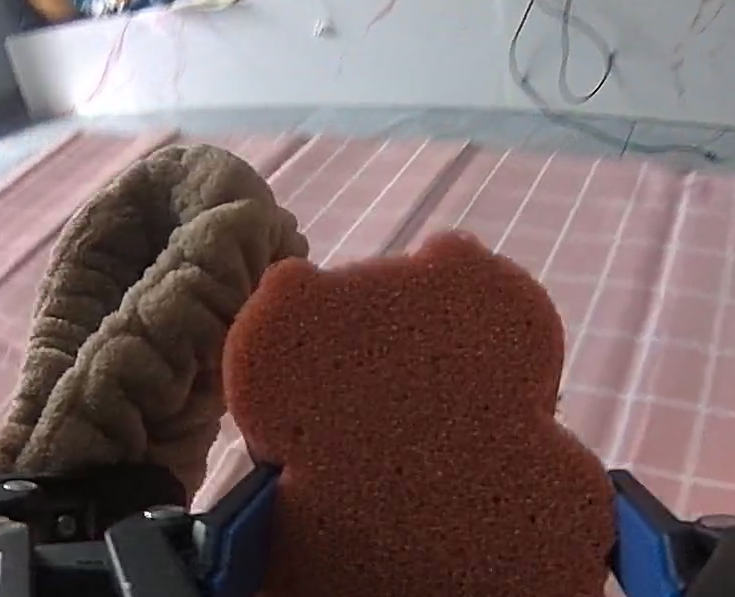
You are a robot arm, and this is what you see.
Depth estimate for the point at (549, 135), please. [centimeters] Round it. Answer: 150
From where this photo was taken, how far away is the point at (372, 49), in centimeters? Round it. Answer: 168
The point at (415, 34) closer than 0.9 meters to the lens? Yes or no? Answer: no
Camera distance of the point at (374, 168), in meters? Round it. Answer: 0.61
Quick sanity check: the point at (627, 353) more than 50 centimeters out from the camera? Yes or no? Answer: no
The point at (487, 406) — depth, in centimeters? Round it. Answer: 12
